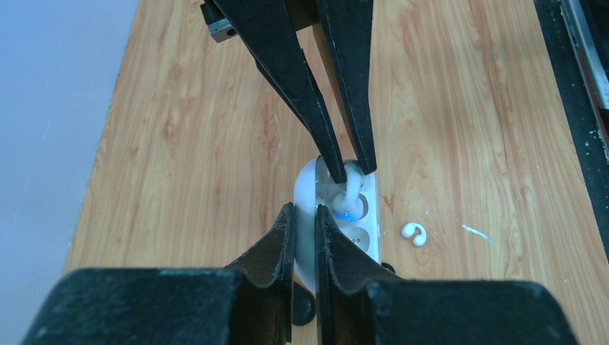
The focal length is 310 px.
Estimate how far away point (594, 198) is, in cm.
32.1
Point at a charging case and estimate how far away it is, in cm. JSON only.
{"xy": [316, 188], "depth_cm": 14.5}
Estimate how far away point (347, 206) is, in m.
0.151
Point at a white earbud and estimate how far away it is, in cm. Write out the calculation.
Position in the image: (347, 205)
Opposite edges: (347, 162), (347, 220)
Size in the image = 220 - 162 = 58 px
True size ≈ 2.8 cm
Depth = focal length * true size / size in the image = 310 * 2.8 / 58 = 15.0 cm
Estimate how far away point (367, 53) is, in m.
0.111
